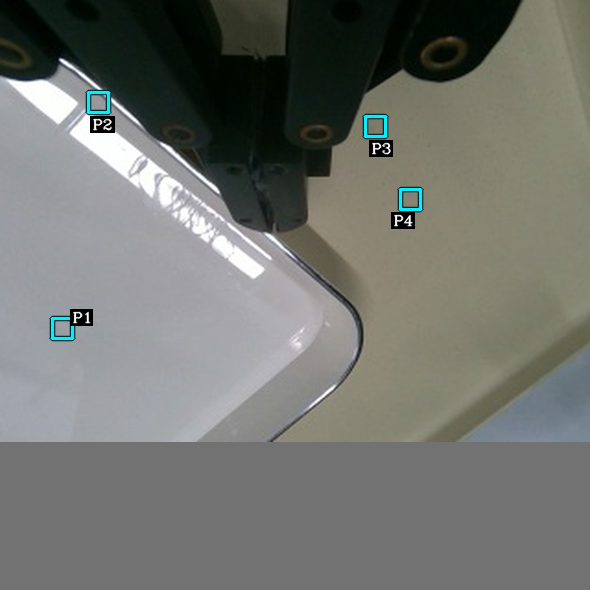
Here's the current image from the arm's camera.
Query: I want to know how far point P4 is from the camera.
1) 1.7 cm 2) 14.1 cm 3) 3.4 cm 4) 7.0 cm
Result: 2
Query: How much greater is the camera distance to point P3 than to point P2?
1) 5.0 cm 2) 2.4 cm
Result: 2
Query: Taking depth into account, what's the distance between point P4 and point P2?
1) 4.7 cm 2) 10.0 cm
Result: 2
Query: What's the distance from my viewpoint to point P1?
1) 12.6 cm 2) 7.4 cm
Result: 1
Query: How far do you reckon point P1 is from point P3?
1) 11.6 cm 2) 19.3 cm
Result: 1
